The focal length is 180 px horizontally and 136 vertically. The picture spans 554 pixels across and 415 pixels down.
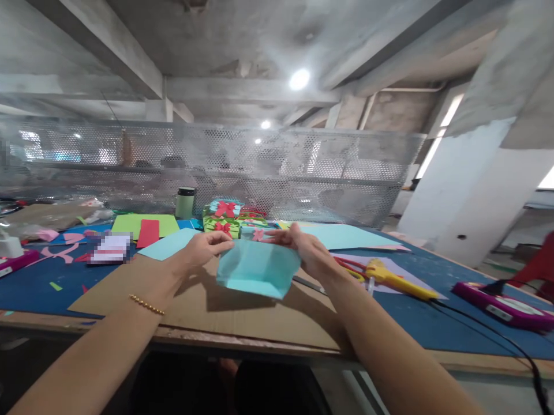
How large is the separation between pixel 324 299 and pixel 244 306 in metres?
0.153

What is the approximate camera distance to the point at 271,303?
0.328 meters

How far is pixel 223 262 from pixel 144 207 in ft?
2.201

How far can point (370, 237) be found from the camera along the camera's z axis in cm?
78.7

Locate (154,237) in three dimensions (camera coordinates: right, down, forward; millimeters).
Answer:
(-370, 124, 473)

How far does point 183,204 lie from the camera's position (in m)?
0.646

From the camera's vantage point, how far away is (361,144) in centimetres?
79.9

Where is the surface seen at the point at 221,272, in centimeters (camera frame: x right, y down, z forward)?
(-10.0, 15.9, 31.4)

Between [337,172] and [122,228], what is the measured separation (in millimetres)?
857

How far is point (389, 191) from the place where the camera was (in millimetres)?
930

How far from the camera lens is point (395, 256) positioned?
26.70 inches

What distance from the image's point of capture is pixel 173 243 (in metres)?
0.460

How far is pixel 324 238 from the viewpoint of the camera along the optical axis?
0.723 metres

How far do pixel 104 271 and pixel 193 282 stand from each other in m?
0.206

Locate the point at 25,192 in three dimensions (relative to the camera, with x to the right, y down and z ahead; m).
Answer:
(-1.553, -0.133, 0.707)

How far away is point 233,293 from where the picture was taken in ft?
1.085
